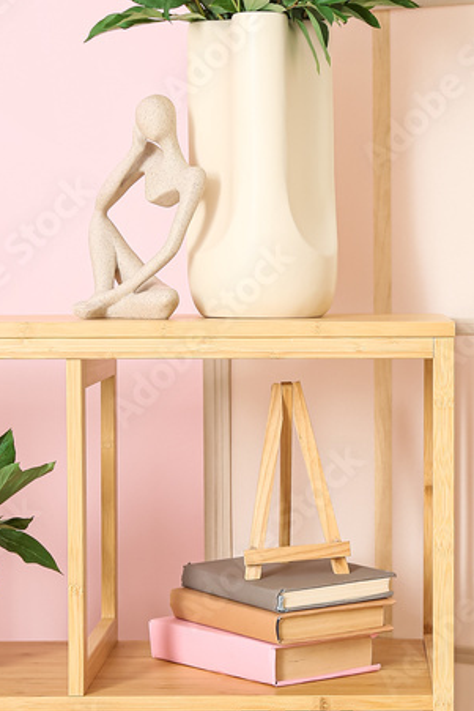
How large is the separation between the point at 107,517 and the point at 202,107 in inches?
24.0

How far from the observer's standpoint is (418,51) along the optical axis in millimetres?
1994

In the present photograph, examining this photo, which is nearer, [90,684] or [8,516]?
[90,684]

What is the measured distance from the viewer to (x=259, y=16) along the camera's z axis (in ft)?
5.76

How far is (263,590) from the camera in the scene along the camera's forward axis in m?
1.74

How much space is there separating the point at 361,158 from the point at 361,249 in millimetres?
134

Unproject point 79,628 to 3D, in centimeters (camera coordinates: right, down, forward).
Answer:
(-19, 33, 171)

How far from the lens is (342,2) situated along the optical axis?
1779mm

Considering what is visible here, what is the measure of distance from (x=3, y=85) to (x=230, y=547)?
827 millimetres

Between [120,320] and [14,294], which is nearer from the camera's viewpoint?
[120,320]

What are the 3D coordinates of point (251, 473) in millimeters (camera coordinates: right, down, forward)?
(22, 176, 2100)

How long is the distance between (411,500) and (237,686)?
441 mm

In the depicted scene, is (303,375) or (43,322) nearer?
(43,322)

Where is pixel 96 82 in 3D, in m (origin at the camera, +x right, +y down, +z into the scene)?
(-0.22, -0.44, 2.27)

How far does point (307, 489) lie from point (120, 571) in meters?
0.38

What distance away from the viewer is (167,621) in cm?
186

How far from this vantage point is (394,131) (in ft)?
6.62

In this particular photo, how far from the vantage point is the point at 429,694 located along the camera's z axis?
1.70 metres

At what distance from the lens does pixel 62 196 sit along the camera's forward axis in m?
2.28

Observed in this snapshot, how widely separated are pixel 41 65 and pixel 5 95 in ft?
0.25

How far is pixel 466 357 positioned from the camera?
1.98 m
